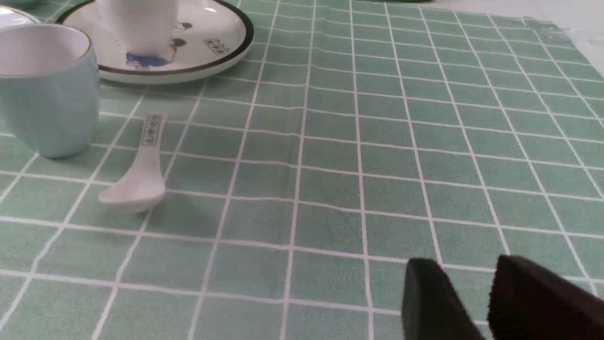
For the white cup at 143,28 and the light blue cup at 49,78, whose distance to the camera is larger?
The white cup
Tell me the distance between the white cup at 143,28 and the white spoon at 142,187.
185 millimetres
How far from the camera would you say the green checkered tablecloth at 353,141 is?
357 millimetres
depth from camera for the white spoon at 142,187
278 millimetres
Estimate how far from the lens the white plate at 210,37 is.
457 millimetres
